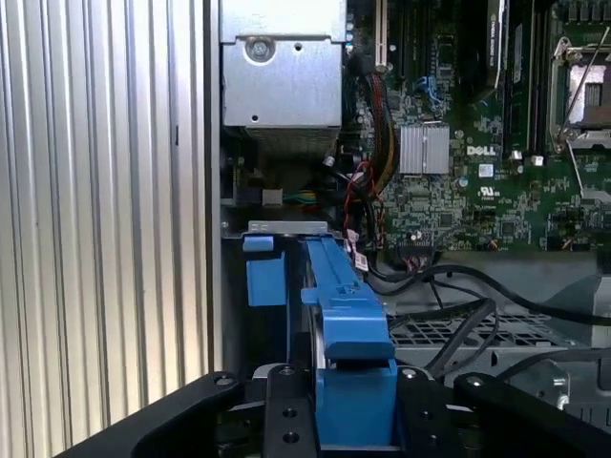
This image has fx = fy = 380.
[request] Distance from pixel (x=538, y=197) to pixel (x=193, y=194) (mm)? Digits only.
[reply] 325
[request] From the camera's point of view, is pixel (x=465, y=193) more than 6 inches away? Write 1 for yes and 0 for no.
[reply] 1
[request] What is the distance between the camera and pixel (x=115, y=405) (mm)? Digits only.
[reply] 366
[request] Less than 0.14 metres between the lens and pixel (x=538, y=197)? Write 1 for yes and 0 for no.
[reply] 0
